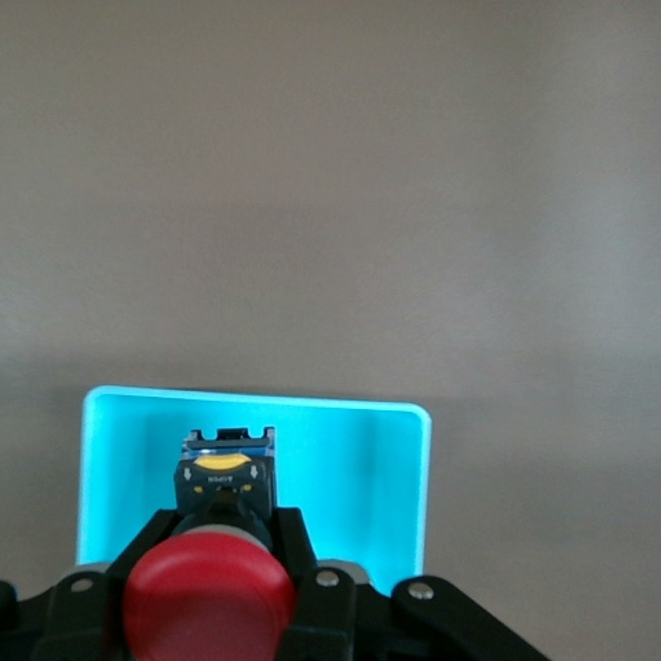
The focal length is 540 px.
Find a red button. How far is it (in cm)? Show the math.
Position in the image: (208, 595)
Edges: (124, 596), (295, 596)
Size in the image = 295 − 124 = 171 px
True size ≈ 3.6 cm
Distance from the camera = focal length × true size ÷ size in the image = 540 × 3.6 ÷ 171 = 11.4 cm
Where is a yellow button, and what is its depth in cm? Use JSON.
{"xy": [215, 462], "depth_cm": 15.3}
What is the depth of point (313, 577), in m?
0.115
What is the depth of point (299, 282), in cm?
29.0
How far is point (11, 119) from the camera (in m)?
0.296
